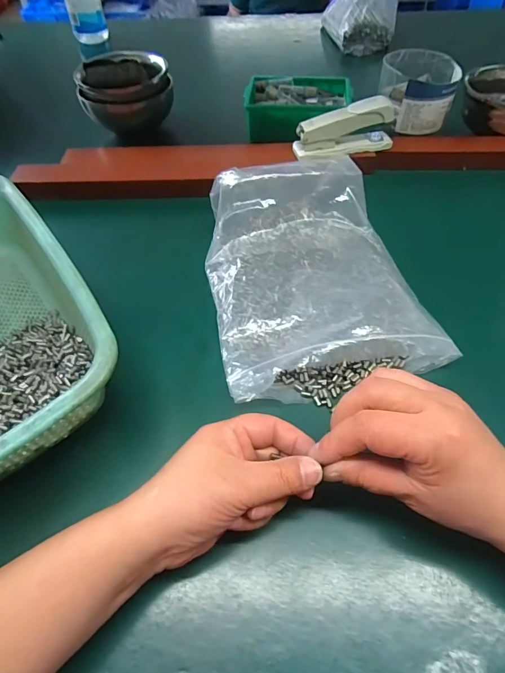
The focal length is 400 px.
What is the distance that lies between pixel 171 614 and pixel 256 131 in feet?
1.826

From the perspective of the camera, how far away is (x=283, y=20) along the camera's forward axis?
0.888m

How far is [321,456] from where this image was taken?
231 mm

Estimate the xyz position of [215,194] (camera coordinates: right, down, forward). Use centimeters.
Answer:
(-3.7, -14.3, 40.1)

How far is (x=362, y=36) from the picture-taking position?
0.761 m

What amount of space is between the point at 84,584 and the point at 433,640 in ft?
0.642

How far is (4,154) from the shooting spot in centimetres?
87.7

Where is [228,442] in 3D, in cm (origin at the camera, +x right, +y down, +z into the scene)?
(-1.5, 6.5, 24.4)

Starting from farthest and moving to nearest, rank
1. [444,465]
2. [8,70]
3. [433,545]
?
[8,70], [433,545], [444,465]

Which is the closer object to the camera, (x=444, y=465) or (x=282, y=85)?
(x=444, y=465)

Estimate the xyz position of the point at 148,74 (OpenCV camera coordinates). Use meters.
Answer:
(-0.144, -0.363, 0.552)

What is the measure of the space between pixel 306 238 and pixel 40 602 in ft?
1.217

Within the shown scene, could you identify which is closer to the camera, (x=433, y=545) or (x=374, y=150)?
(x=433, y=545)

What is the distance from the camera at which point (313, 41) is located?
31.71 inches

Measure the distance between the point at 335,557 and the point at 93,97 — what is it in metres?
0.604

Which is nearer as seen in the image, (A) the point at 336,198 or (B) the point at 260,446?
(B) the point at 260,446

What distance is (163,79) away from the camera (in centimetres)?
56.4

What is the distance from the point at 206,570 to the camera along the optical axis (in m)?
0.254

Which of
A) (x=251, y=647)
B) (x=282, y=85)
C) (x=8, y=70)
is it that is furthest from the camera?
(x=8, y=70)

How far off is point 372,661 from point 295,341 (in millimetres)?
215

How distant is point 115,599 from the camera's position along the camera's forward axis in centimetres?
21.5

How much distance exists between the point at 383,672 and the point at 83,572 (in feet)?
0.564
